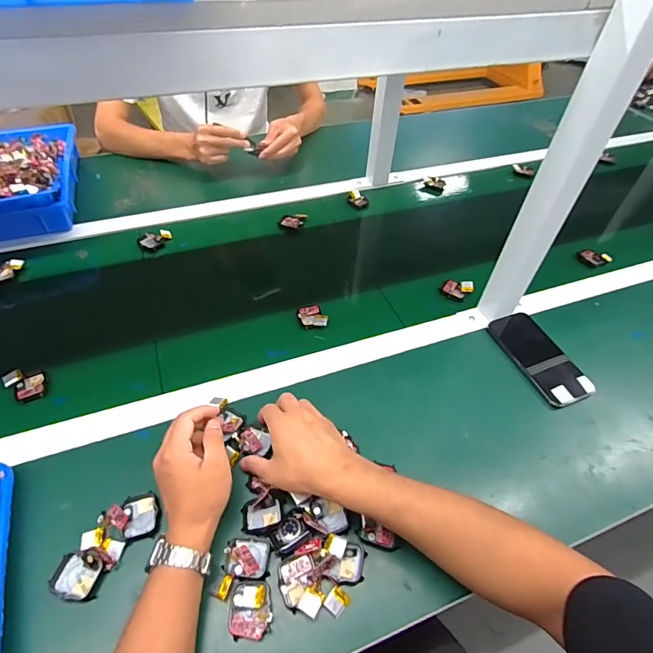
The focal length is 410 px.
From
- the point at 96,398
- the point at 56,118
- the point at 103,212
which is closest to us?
the point at 96,398

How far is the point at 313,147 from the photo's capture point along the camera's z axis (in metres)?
1.102

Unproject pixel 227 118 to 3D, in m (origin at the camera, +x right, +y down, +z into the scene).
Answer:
(-0.252, -0.532, 1.048)

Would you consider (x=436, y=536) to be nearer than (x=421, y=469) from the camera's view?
Yes

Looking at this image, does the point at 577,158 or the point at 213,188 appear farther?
the point at 213,188

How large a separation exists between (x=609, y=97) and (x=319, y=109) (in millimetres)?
783

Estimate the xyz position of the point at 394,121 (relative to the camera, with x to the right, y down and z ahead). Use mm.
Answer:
(132, -398, 796)

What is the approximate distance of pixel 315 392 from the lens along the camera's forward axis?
0.559 meters

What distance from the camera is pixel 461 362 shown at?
58.8 centimetres

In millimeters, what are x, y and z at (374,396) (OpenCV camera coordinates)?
(65, 95, 557)

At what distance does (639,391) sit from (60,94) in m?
0.738

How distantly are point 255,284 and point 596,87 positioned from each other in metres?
1.024

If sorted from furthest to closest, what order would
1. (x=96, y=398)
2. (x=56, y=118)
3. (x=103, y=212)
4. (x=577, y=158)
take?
1. (x=56, y=118)
2. (x=103, y=212)
3. (x=96, y=398)
4. (x=577, y=158)

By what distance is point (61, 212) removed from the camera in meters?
0.717

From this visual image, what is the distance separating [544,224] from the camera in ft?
1.689

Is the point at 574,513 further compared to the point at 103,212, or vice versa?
the point at 103,212

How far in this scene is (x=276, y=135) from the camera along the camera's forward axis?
874 millimetres

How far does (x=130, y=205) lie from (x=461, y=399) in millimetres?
733

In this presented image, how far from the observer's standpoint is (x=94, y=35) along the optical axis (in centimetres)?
26.4

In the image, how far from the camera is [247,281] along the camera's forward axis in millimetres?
1284

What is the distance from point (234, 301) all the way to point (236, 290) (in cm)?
3.4

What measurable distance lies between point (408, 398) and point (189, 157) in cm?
70.7

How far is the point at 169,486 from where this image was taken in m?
0.400
